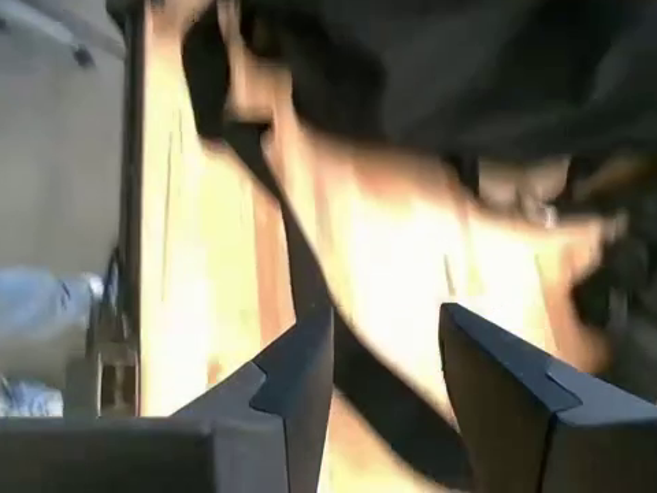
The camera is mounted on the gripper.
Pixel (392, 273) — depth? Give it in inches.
13.7
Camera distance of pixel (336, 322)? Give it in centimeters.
34.1
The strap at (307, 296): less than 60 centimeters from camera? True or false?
True.
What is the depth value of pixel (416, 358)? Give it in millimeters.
327
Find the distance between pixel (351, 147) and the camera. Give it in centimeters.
38.4
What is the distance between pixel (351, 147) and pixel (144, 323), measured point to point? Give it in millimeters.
222
